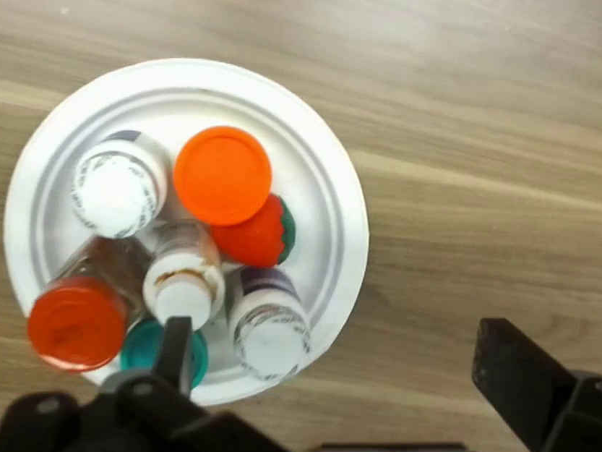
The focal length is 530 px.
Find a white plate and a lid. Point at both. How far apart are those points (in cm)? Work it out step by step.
White plate: pixel (167, 97), depth ≈ 29.6 cm
Lid: pixel (222, 175), depth ≈ 27.2 cm
Difference across the image ≈ 5.7 cm
Depth difference = 29.6 - 27.2 = 2.4 cm
Total distance = √(difference across the image² + depth difference²) = √(5.7² + 2.4²) = 6.2 cm
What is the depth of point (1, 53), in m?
0.300
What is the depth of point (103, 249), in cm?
27.7
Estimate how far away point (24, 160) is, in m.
0.302
